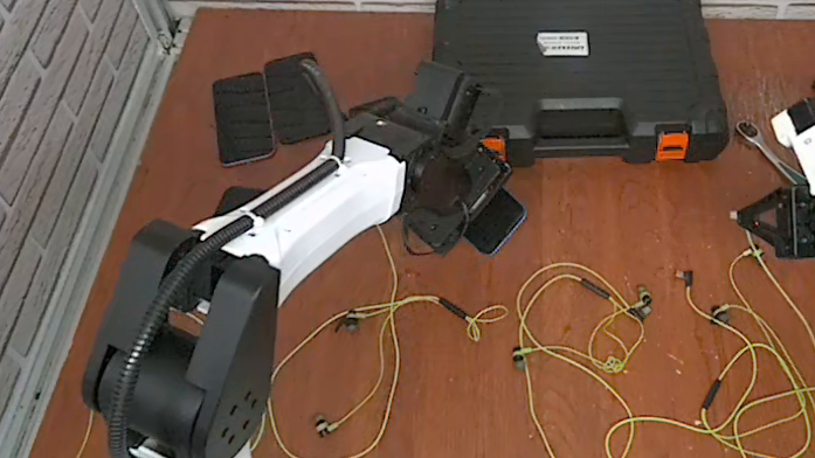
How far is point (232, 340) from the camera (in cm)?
48.2
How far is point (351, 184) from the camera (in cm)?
61.5
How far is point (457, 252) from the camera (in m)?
0.90
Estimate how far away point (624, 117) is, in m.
1.04
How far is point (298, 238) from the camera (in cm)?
54.7
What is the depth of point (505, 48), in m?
1.11
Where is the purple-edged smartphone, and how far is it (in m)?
(242, 120), 1.112 m
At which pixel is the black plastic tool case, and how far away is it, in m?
(592, 68), 1.107 m
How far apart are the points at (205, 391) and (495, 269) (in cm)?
53.0
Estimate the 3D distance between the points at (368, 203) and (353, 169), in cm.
2.8
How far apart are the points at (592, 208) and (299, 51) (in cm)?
47.3
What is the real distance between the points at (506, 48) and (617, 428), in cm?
49.0
